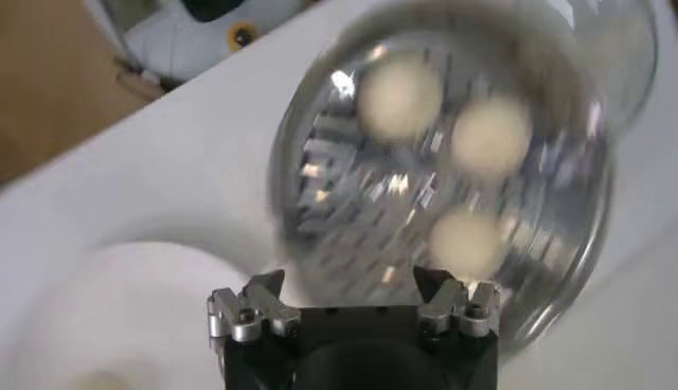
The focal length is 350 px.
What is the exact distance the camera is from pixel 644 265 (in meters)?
0.58

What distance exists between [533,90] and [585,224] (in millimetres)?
134

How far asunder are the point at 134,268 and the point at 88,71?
0.96 m

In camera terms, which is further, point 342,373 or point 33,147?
point 33,147

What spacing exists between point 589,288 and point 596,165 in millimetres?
368

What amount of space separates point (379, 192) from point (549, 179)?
0.18 m

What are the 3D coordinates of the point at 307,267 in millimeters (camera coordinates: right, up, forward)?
(-32, -63, 330)

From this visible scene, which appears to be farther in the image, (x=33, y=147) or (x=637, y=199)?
(x=33, y=147)

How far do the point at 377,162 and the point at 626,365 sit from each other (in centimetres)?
46.6

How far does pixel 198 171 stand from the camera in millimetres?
446

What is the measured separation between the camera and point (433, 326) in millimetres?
151

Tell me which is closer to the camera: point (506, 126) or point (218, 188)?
point (506, 126)

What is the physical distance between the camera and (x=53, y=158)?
1071 millimetres

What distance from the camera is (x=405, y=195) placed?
1.135ft

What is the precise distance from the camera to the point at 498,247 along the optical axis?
0.31 meters

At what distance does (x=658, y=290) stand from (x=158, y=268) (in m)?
0.74

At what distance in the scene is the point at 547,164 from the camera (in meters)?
0.35

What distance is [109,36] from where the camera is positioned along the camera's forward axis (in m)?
0.88

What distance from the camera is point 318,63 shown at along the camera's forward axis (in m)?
0.25

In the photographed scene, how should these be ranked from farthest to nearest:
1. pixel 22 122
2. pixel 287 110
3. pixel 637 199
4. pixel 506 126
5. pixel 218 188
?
pixel 22 122 → pixel 637 199 → pixel 218 188 → pixel 506 126 → pixel 287 110

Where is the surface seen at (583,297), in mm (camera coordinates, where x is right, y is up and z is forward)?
(399, -158, 569)

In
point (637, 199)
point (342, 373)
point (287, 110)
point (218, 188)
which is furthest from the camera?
point (637, 199)

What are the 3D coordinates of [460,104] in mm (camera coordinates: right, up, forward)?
(118, 96, 344)
